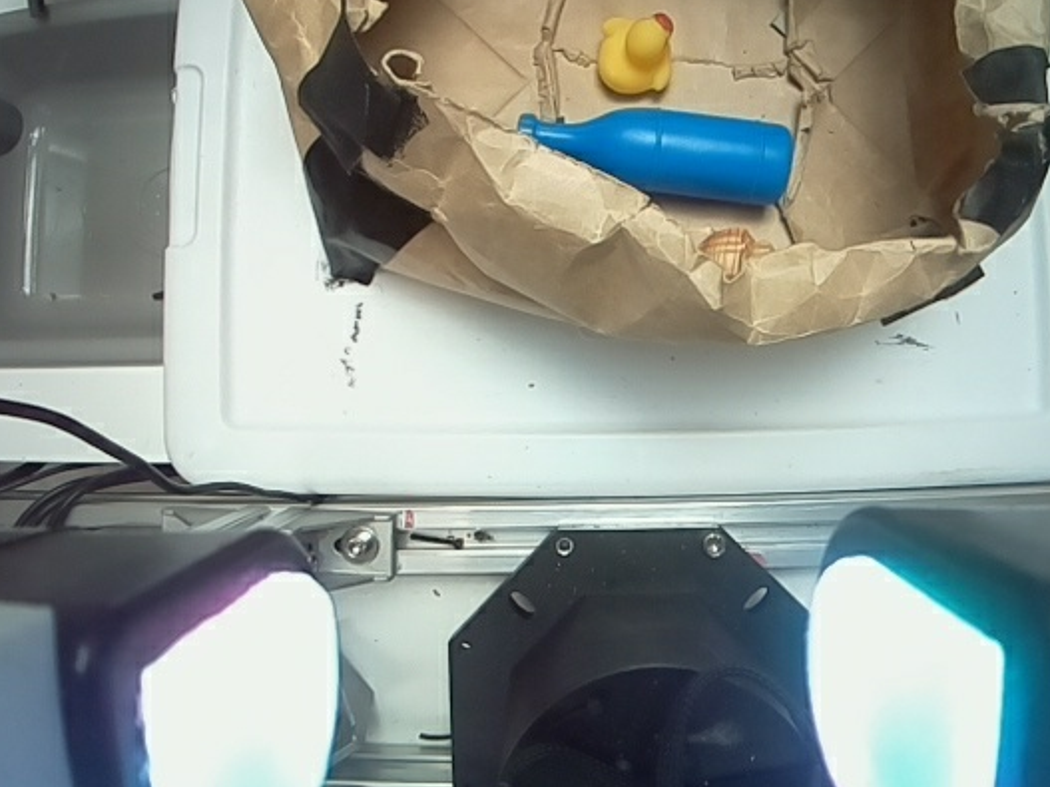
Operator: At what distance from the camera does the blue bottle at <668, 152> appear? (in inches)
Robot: 10.2 in
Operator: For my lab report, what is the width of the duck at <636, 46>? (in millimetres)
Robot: 29 mm
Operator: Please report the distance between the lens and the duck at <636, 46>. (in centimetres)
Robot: 26.4 cm
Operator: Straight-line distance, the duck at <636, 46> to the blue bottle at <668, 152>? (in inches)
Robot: 1.8 in
